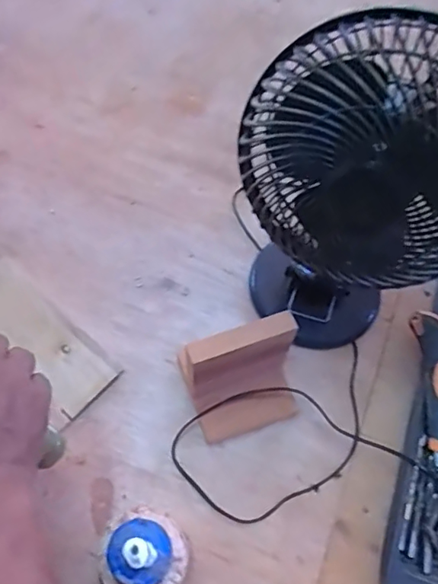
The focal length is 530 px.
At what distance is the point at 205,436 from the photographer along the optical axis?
53.8 cm

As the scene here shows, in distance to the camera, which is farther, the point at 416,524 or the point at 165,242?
the point at 165,242

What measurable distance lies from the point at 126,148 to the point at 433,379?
1.506 ft

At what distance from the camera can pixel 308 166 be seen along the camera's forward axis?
0.396 metres

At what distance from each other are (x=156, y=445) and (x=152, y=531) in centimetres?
20.2

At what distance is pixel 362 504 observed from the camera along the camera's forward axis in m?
0.534

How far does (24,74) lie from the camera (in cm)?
74.1

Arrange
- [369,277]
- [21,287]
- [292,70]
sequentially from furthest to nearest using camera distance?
[21,287], [369,277], [292,70]

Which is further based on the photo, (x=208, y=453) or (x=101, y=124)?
(x=101, y=124)

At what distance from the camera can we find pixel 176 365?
583mm

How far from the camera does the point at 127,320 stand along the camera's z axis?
59.9 centimetres

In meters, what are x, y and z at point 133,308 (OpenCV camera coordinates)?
(-0.098, 0.020, 0.606)

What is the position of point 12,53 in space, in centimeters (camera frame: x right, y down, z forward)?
(-29.7, -34.1, 77.3)

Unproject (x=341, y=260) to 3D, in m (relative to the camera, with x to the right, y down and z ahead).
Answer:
(0.101, -0.025, 0.448)

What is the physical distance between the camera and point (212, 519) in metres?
0.515

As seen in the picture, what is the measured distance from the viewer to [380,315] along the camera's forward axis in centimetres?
62.5

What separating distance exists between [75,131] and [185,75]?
16.5cm

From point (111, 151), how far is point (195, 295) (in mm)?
224

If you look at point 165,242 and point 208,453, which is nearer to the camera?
point 208,453

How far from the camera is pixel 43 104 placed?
0.722 meters

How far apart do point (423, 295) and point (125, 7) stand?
1.871 ft

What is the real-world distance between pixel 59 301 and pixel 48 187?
15.9 centimetres

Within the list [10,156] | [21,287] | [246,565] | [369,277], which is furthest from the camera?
[10,156]
